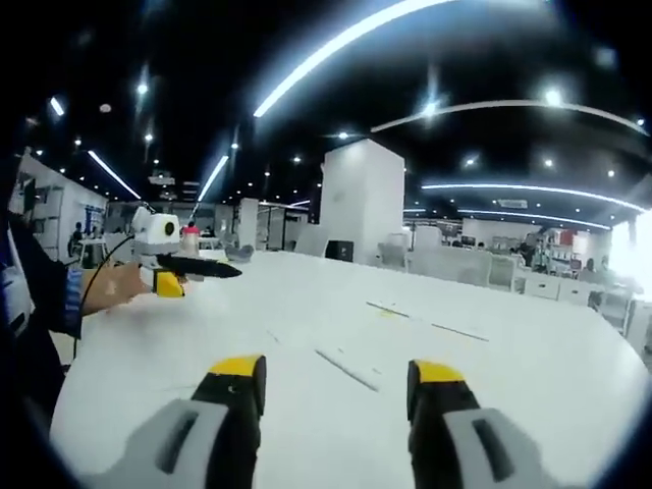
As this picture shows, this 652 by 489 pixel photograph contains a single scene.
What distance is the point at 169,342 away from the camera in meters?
0.205

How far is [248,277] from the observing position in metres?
0.606

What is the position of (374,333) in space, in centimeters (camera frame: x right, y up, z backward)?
(6.3, -11.6, -30.6)

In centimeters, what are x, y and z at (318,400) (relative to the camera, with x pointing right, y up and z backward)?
(-1.3, -12.9, -16.1)

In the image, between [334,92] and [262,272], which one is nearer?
[262,272]

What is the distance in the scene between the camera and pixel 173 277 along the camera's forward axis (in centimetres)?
27.1

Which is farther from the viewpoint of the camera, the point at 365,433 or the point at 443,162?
the point at 443,162

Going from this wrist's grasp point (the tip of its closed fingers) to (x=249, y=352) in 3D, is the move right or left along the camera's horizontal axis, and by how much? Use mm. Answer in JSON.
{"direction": "left", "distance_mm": 112}

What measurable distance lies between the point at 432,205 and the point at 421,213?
1.164 ft

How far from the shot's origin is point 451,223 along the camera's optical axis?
4487 millimetres

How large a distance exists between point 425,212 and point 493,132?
2682mm

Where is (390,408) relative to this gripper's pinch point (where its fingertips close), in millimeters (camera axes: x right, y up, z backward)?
(40, -78, -23)

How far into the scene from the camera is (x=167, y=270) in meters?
0.270

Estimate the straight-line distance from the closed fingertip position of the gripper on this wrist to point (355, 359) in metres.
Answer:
0.128

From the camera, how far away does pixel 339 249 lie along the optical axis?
2364mm

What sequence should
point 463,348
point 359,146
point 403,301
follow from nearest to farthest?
point 463,348
point 403,301
point 359,146

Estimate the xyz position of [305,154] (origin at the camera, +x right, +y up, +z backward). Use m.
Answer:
(-0.502, 1.891, -3.628)

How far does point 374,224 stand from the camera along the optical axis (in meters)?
2.829

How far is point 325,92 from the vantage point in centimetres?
208.6

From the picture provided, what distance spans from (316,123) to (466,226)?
4151 mm

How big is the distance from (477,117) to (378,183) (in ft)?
6.072

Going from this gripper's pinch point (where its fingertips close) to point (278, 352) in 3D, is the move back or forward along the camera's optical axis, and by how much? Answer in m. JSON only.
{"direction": "forward", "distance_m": 0.110}

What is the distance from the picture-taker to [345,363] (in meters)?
0.226

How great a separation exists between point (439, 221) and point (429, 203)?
1.650ft

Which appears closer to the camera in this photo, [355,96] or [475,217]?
[355,96]

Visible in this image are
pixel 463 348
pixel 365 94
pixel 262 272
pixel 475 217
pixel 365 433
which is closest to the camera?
pixel 365 433

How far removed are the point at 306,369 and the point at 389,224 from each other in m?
2.975
